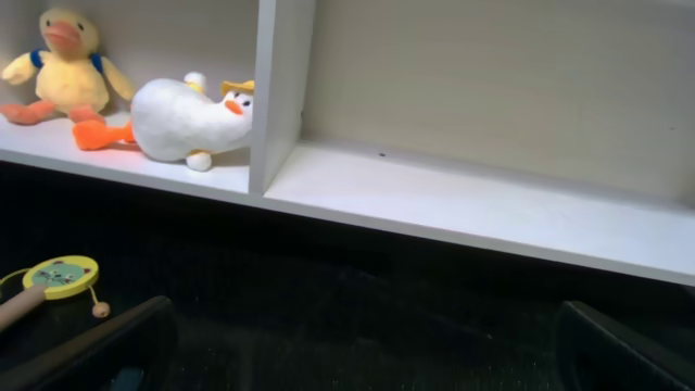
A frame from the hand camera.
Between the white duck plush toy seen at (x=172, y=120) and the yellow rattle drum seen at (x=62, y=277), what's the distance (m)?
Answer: 0.158
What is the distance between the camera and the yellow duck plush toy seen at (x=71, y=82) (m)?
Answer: 0.375
